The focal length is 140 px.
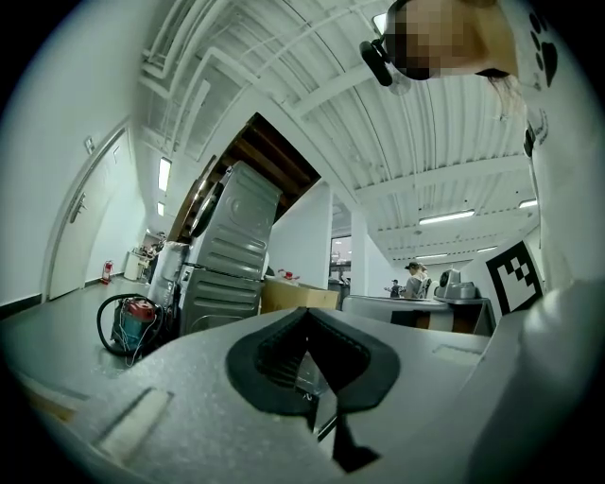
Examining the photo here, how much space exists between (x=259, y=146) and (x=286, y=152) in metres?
0.355

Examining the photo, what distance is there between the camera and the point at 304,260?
180.7 cm

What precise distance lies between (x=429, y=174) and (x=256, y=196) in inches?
93.34

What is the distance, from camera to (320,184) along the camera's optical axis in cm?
216.4

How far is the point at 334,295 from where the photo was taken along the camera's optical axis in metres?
1.281

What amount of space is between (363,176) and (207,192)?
7.432 ft

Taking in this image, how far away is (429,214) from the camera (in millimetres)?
2499

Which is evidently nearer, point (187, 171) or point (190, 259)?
point (190, 259)

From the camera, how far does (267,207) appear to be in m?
1.135

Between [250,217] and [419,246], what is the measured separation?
4.971 metres

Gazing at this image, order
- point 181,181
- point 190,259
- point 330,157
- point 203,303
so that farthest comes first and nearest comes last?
1. point 181,181
2. point 330,157
3. point 190,259
4. point 203,303

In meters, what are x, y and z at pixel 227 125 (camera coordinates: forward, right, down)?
(1.216, -0.859, -1.262)

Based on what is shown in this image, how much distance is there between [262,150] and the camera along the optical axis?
158.5 cm

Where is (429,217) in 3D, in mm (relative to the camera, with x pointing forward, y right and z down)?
(2246, 2424, -411)

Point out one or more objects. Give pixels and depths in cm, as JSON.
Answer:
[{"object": "tall grey machine", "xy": [232, 250], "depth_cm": 86.0}]

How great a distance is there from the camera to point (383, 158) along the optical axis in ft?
5.449

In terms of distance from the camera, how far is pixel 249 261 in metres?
0.949

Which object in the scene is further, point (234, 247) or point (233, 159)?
point (233, 159)
